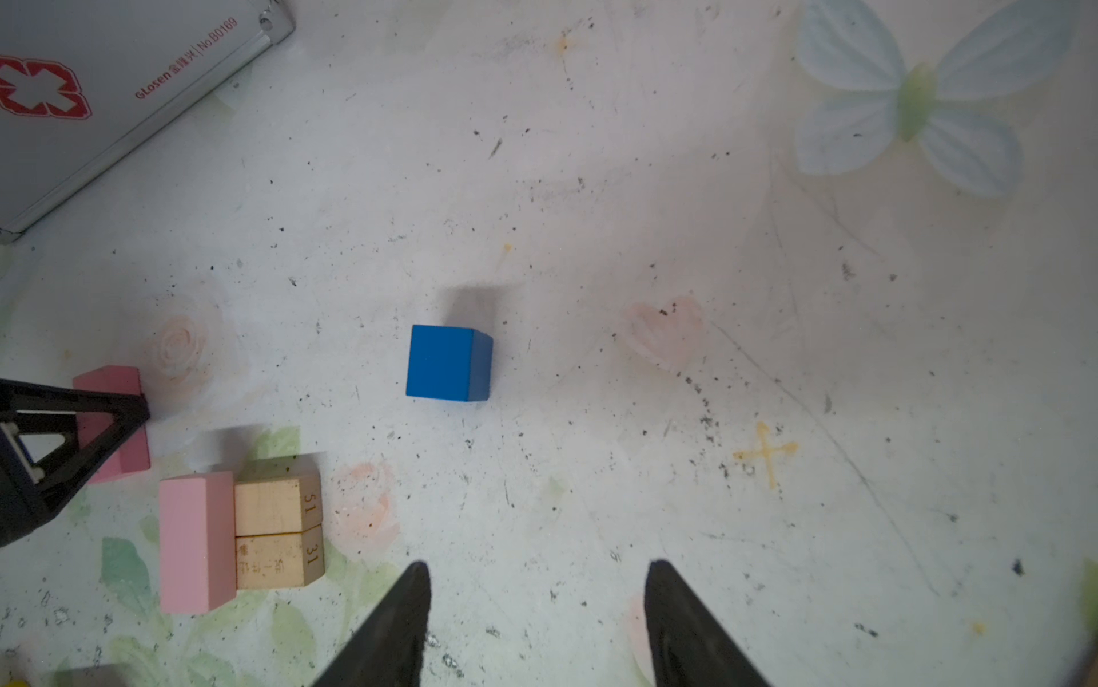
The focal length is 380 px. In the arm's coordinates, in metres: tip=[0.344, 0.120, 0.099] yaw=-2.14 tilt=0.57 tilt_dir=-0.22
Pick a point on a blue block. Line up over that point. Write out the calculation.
Blue block: pixel (444, 362)
Going straight down, the gripper lands at: (575, 490)
Error right in the picture ≈ -0.053 m
Error up in the picture ≈ 0.056 m
Picture right, in the arm's axes = (cos(yaw), sin(yaw)) = (cos(-2.14), sin(-2.14)) = (-0.539, -0.842)
Picture up, in the arm's axes = (-sin(yaw), cos(yaw)) = (0.842, -0.539)
Move = error right · picture right + error up · picture up = -0.053 · (-0.539, -0.842) + 0.056 · (0.842, -0.539) = (0.076, 0.014) m
New position = tip + move = (0.344, 0.120) + (0.076, 0.014) = (0.420, 0.134) m
Length of the move = √(0.076² + 0.014²) = 0.077 m
Already lined up (within 0.02 m)? 0.077 ≥ 0.02, so no
